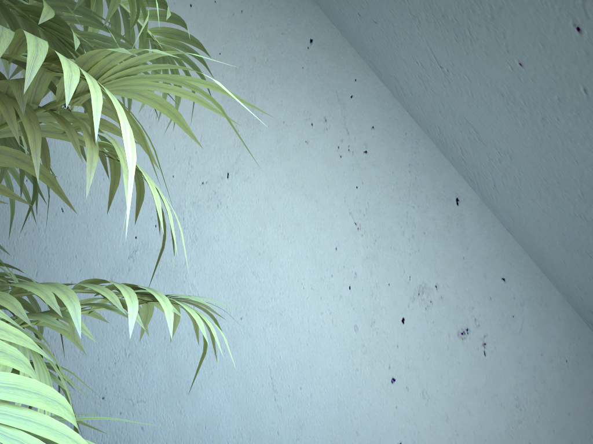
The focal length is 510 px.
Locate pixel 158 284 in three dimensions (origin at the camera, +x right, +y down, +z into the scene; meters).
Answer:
(-0.38, 0.17, 1.40)

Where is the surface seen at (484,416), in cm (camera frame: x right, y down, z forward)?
(52, 54, 142)

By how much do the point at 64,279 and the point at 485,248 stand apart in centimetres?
117

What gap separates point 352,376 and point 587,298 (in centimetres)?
65

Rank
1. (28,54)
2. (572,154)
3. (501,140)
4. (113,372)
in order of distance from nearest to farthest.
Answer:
(28,54)
(572,154)
(501,140)
(113,372)

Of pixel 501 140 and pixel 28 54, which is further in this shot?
pixel 501 140

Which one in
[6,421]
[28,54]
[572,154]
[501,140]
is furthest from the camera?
[501,140]

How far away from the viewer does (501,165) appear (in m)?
1.23

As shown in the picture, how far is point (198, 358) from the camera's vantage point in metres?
1.40

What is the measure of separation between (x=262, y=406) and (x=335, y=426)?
21 cm

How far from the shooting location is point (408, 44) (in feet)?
3.94

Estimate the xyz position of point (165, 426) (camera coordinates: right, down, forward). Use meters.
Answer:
(-0.35, 0.55, 1.38)

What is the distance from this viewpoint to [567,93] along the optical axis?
0.87m

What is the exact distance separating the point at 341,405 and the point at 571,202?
2.56 ft

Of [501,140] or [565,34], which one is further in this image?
[501,140]

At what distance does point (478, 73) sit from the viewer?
1.05 meters

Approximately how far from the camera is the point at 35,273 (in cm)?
139

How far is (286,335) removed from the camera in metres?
1.41

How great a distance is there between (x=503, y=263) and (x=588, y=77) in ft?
2.45

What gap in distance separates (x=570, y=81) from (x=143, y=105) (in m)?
0.69

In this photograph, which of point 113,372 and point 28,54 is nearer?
point 28,54

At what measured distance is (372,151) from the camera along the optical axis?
1459mm

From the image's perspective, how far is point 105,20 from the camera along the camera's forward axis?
0.50m
